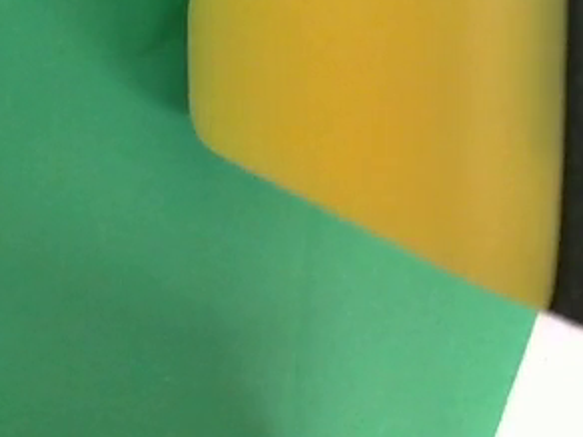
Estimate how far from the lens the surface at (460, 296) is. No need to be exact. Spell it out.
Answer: ten centimetres
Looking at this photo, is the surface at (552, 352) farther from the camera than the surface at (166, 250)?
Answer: yes
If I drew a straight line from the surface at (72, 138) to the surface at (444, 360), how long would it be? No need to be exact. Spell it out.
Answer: six centimetres
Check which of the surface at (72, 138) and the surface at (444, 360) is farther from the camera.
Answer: the surface at (444, 360)
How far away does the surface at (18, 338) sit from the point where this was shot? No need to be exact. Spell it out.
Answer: seven centimetres
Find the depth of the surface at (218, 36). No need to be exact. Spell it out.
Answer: seven centimetres
